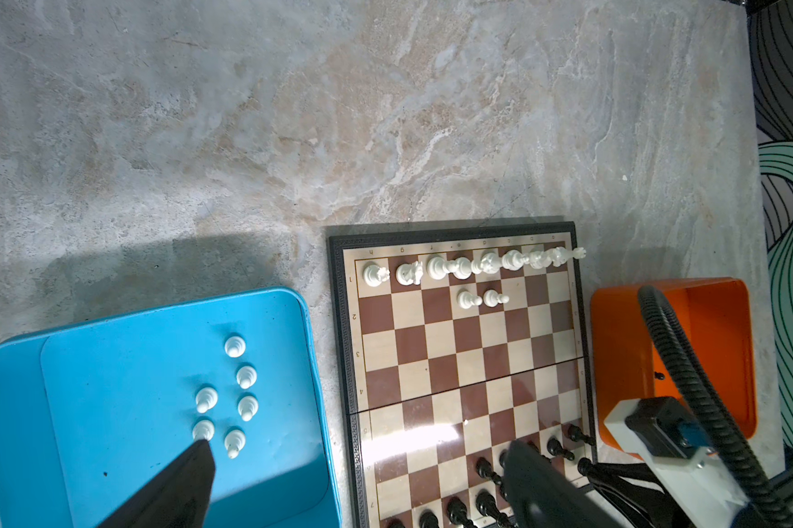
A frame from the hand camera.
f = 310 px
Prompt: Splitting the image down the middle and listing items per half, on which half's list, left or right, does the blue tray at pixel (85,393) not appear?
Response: Right.

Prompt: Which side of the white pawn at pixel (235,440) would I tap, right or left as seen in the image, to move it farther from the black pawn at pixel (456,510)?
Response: Right.

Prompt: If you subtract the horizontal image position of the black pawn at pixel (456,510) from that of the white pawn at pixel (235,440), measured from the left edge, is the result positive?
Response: No.

